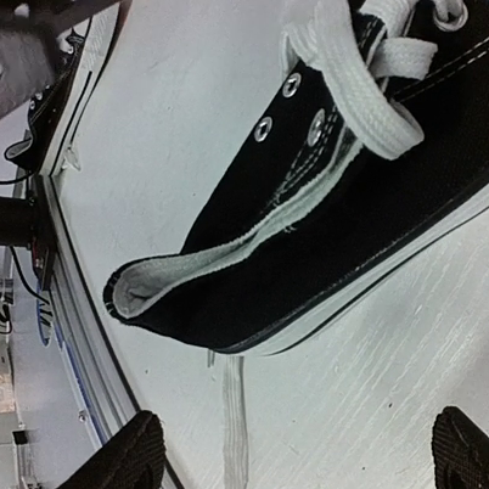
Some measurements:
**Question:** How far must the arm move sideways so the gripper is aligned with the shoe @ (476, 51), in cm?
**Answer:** It's 3.9 centimetres right.

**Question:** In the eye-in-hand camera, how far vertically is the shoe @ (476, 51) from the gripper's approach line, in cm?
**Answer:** 8.4 centimetres up in the tool frame.

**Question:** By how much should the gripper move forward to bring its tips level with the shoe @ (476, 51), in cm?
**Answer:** 3.2 centimetres.

